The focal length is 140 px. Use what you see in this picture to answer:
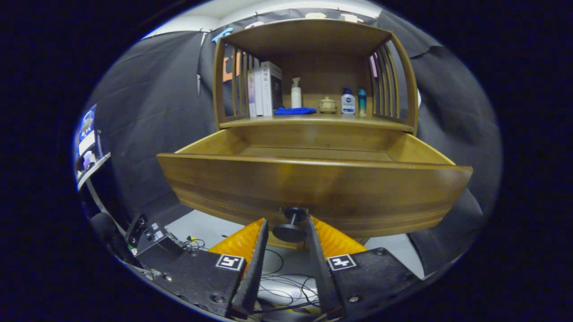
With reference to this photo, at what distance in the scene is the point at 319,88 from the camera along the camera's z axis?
1.835 feet

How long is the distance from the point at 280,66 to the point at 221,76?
13.62 inches

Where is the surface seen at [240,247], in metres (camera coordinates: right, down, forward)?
(-0.036, 0.069, 0.081)

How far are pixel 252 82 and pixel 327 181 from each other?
54.6cm

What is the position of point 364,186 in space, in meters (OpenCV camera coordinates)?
(0.071, 0.026, 0.125)

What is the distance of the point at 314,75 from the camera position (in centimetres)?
53.3

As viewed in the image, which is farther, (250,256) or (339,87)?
(339,87)

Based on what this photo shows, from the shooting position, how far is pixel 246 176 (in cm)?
15.1

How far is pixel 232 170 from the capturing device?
153 millimetres

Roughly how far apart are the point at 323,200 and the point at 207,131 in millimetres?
1243

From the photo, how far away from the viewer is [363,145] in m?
0.396

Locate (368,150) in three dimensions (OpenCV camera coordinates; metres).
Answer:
(0.239, -0.043, 0.399)

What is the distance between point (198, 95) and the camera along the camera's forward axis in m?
0.923

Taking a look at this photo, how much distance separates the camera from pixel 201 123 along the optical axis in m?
1.048

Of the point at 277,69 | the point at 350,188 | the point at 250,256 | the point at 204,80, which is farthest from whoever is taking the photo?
the point at 204,80

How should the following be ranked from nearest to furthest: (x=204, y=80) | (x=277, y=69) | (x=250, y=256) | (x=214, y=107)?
(x=250, y=256) → (x=214, y=107) → (x=277, y=69) → (x=204, y=80)

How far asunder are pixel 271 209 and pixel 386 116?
49.6 centimetres

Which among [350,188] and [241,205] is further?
[241,205]

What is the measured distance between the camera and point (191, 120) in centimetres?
94.1

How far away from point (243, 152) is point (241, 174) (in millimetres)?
339

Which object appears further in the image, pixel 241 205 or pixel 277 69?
pixel 277 69

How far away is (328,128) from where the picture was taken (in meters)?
0.395

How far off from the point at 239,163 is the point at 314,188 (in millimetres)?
82
